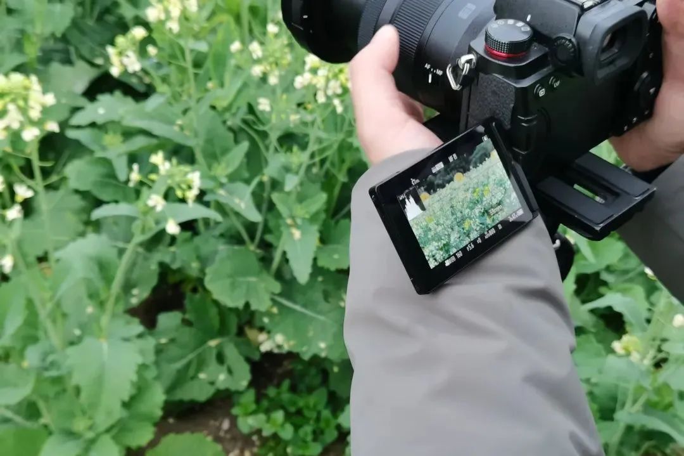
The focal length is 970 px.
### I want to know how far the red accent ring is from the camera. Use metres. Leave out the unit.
0.412

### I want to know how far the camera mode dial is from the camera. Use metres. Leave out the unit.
0.411

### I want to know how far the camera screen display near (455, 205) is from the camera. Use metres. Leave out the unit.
0.414

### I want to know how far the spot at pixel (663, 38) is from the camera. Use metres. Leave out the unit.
0.466

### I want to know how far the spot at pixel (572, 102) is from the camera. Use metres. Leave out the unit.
0.441

